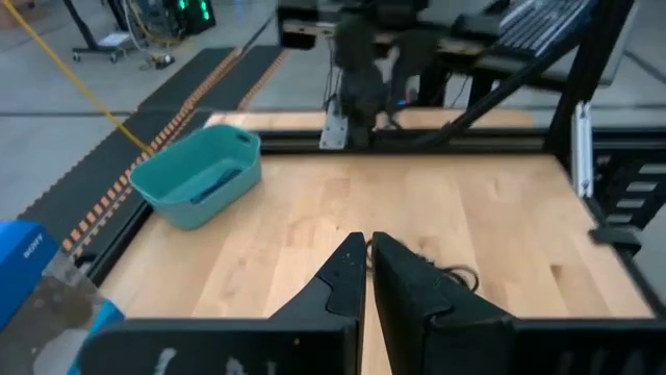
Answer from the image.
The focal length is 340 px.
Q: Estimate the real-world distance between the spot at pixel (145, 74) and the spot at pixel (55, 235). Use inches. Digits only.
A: 86.6
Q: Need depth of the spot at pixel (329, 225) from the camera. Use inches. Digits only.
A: 21.1
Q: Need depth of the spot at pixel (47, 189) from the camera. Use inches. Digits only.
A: 81.8
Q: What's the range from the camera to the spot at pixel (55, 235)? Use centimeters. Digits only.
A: 175.9
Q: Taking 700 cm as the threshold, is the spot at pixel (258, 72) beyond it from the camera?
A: no
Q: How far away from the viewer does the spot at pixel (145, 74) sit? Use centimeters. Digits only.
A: 338.3
